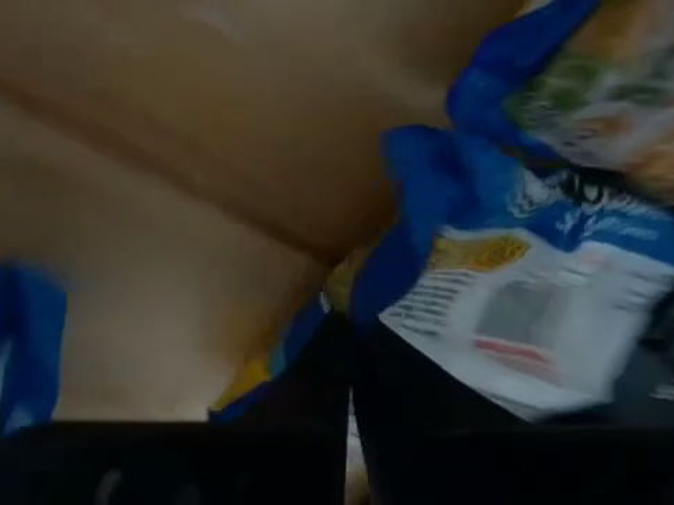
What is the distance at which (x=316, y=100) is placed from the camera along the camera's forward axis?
11.0 centimetres

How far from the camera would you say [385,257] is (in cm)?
11.7

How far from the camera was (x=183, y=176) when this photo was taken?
108mm

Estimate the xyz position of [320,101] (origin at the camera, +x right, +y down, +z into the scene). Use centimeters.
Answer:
(-0.4, -3.7, 11.0)

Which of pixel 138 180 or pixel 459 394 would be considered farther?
pixel 138 180

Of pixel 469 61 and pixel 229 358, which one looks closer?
pixel 469 61

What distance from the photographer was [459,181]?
0.122 metres

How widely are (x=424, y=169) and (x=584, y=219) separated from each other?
0.179ft

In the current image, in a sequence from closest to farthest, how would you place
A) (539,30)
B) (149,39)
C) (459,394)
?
(459,394) < (149,39) < (539,30)

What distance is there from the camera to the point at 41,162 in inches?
3.69

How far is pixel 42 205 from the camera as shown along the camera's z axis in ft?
0.324

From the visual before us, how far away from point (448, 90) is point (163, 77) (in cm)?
7.2

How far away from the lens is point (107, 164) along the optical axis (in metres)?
0.099

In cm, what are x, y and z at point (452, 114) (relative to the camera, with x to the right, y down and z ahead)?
(3.1, -3.7, 12.5)

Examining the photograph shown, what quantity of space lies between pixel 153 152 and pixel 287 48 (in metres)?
0.038

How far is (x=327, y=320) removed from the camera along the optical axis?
9.7 cm

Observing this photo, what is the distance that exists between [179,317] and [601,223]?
0.425ft

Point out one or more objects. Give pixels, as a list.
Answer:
- blue-and-yellow packet [537, 281]
